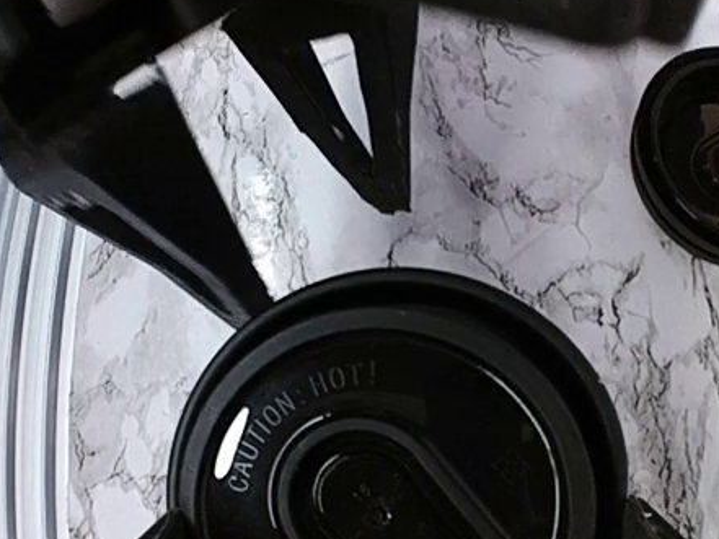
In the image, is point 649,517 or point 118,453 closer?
point 649,517

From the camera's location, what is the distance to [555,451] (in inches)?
3.36

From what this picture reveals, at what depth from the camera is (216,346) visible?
0.228 meters

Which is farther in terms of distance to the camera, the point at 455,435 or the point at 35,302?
the point at 35,302

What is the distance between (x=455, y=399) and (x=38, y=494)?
23.8 centimetres

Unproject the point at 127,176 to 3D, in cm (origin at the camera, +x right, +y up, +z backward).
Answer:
(-4.1, 1.6, -9.4)

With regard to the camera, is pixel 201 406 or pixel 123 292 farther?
pixel 123 292

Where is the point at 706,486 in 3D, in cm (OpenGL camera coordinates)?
(13.1, -8.4, -17.5)

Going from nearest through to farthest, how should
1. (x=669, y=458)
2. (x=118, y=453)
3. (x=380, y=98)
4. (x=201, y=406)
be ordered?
(x=201, y=406) < (x=380, y=98) < (x=669, y=458) < (x=118, y=453)

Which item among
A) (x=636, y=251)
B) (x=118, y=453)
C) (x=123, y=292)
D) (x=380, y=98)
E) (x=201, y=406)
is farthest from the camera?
(x=123, y=292)

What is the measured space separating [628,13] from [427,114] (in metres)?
0.191

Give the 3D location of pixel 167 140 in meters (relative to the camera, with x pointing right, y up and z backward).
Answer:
(-0.034, 0.023, -0.095)

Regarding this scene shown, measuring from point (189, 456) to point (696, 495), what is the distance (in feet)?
0.606

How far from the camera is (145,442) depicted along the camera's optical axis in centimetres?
22.4

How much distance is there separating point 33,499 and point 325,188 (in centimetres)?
20.7

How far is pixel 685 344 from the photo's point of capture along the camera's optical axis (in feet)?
0.626

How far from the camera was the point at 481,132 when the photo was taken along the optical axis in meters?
0.231

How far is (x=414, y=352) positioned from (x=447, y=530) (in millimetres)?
31

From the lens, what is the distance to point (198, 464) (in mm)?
92

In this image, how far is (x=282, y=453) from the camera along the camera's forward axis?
91mm

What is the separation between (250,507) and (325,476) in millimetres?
14

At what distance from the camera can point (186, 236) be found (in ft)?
0.356

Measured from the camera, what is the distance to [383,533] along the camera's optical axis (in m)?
0.086
